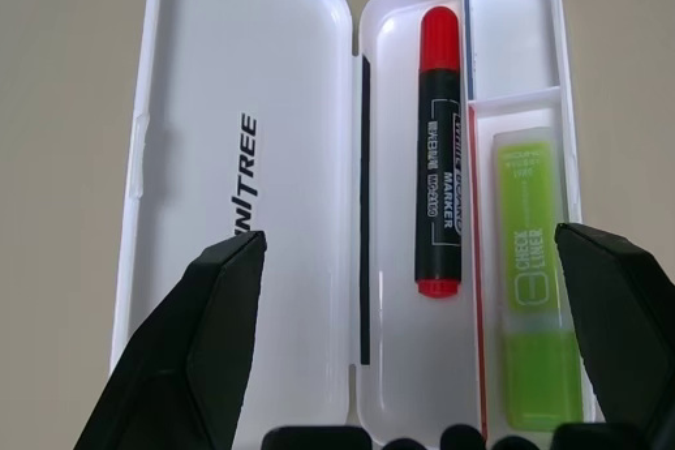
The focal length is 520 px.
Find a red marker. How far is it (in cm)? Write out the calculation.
Location: (439, 192)
Edges: (418, 152), (460, 152)
Apparent size = 460 - 418 = 42 px
True size ≈ 1.7 cm
Depth = focal length * true size / apparent size = 520 * 1.7 / 42 = 21.0 cm
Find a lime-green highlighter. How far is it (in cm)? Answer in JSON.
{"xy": [532, 291], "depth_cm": 18.4}
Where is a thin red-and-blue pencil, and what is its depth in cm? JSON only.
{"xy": [478, 304], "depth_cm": 19.5}
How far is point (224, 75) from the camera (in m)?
0.193
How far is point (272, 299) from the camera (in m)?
0.191
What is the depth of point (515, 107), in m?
0.206
